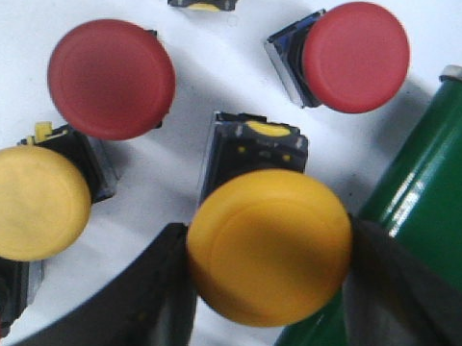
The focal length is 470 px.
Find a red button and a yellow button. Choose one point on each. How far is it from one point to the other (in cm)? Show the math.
Red button: pixel (111, 71), depth ≈ 14.8 cm
Yellow button: pixel (26, 195), depth ≈ 15.0 cm
Difference in the image plane ≈ 4.8 cm
Depth difference = 15.0 - 14.8 = 0.2 cm
Distance = √(difference in the image plane² + depth difference²) = √(4.8² + 0.2²) = 4.8 cm
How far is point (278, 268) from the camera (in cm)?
11.3
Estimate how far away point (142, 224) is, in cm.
23.5
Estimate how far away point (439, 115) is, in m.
0.183
